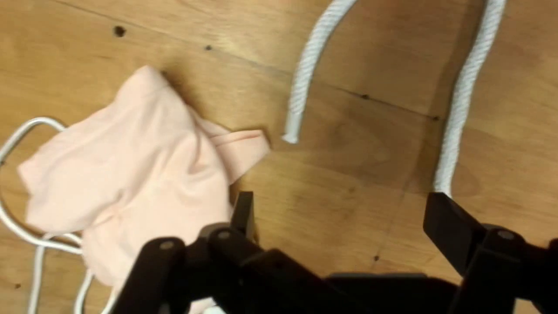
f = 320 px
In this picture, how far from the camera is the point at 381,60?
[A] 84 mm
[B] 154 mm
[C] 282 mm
C
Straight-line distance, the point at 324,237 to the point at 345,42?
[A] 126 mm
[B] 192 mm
B
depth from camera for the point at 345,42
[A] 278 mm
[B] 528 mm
A
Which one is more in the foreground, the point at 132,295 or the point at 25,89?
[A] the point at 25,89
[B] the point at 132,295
B
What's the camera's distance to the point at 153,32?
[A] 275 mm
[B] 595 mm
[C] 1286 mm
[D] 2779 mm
A
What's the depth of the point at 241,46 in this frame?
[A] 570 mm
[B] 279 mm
B
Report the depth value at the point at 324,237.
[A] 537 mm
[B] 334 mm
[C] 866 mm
B
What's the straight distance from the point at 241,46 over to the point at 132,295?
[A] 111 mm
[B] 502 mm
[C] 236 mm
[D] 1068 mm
C
